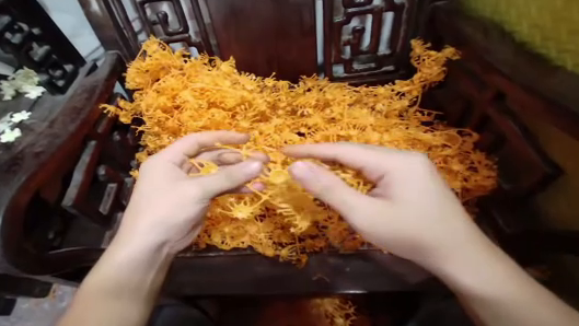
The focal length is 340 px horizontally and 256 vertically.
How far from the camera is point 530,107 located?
1.449 feet

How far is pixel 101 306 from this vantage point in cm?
23.0

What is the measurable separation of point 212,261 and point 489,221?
0.41 meters

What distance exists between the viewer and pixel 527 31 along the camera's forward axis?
51.4 cm

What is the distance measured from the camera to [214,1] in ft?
1.85

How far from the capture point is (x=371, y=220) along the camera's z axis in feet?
0.70

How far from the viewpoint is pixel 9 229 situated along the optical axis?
0.32 m

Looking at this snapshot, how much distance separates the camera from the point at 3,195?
0.33 metres

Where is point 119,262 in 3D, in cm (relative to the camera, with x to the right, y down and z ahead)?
(-12.3, 9.5, 23.0)

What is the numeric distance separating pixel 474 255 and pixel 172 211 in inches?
7.50

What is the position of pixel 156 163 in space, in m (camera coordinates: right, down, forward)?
(-0.107, 0.000, 0.259)

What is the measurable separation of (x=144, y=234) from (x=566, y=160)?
0.53 metres

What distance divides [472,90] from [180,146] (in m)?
0.46

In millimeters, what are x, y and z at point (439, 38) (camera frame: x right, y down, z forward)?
(237, -267, 603)

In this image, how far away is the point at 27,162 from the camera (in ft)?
1.20

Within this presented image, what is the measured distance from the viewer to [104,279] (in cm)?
22.9

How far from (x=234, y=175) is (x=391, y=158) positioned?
11.6cm
